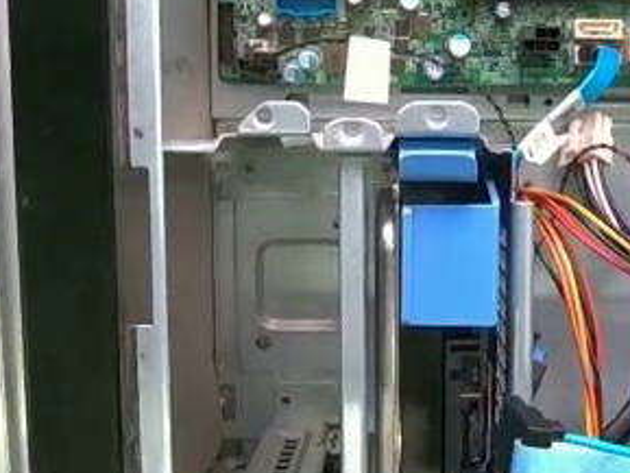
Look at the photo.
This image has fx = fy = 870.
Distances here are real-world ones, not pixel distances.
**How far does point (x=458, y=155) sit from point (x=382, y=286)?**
1.5 in

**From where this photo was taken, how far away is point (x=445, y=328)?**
7.6 in

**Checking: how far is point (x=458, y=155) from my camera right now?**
7.0 in

